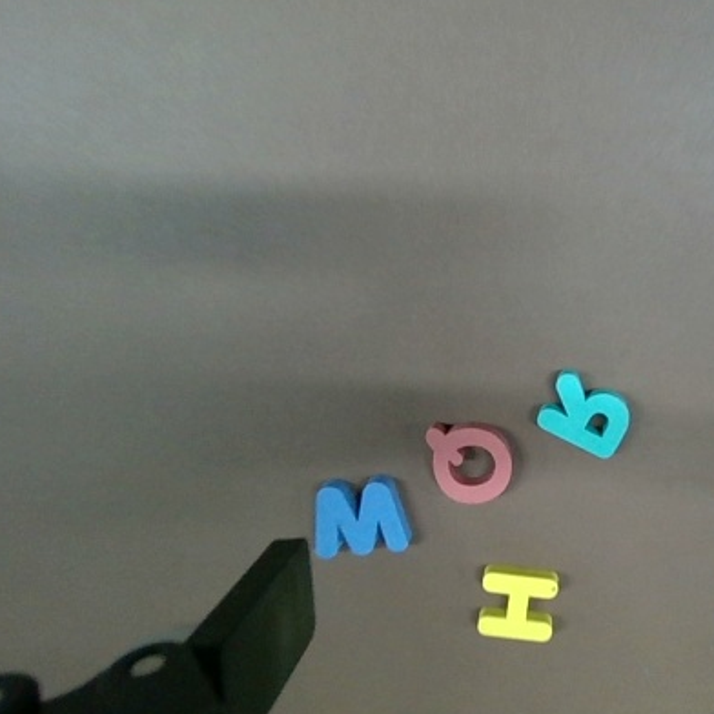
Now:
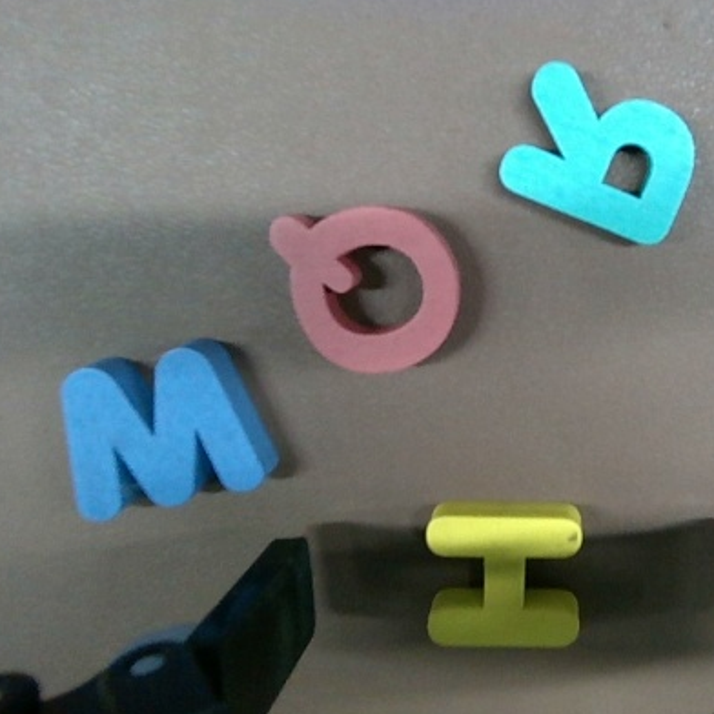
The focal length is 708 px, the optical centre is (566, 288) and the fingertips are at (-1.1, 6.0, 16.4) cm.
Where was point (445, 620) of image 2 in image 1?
[486, 622]
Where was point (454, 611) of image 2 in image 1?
[491, 618]
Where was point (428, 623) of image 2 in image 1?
[478, 624]
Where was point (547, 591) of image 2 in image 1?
[538, 612]
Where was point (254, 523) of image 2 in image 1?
[400, 565]
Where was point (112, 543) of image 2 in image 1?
[330, 569]
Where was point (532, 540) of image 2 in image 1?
[533, 588]
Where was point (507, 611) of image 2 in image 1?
[517, 621]
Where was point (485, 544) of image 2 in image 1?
[509, 587]
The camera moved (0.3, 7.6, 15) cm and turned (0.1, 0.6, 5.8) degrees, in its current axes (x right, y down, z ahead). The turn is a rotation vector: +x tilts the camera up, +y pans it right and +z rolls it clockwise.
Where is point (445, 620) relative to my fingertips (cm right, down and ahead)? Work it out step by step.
Match in image 1: (486, 622)
Lens distortion: small
With the camera's turn undone = (486, 622) rotated by (-0.1, -0.6, -5.8) degrees = (513, 631)
Parallax in x = 513 − 445 = 68 px
Pixels from centre = 513 − 566 = -53 px
Depth = (focal length × move right − pixels from centre × move ahead) ÷ parallax = (708 × 0.3 − (-53) × 15) ÷ 68 = (212.4 − (-795)) ÷ 68 = 1007.4 ÷ 68 = 14.8 cm
Right of the camera = (x − centre x) × depth ÷ focal length = (445 − 566) × 14.8 ÷ 708 = -2.5 cm
Down from the camera = (y − centre y) × depth ÷ focal length = (620 − 288) × 14.8 ÷ 708 = 6.9 cm
From the fingertips = (right, down, depth) − fingertips = (-2.5, 6.9, 14.8) − (-1.1, 6.0, 16.4) = (-1.4, 0.9, -1.6) cm
Between the fingers? yes
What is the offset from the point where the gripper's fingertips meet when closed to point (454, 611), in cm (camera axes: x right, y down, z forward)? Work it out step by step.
Match in image 1: (491, 618)
Lens distortion: small
With the camera's turn undone = (491, 618) rotated by (-0.1, -0.6, -5.8) degrees = (517, 626)
Parallax in x = 517 − 454 = 63 px
Pixels from centre = 517 − 566 = -49 px
Depth = (focal length × move right − pixels from centre × move ahead) ÷ parallax = (708 × 0.3 − (-49) × 15) ÷ 63 = (212.4 − (-735)) ÷ 63 = 947.4 ÷ 63 = 15.0 cm
Right of the camera = (x − centre x) × depth ÷ focal length = (454 − 566) × 15.0 ÷ 708 = -2.4 cm
Down from the camera = (y − centre y) × depth ÷ focal length = (611 − 288) × 15.0 ÷ 708 = 6.8 cm
From the fingertips = (right, down, depth) − fingertips = (-2.4, 6.8, 15.0) − (-1.1, 6.0, 16.4) = (-1.3, 0.8, -1.4) cm
Between the fingers? yes
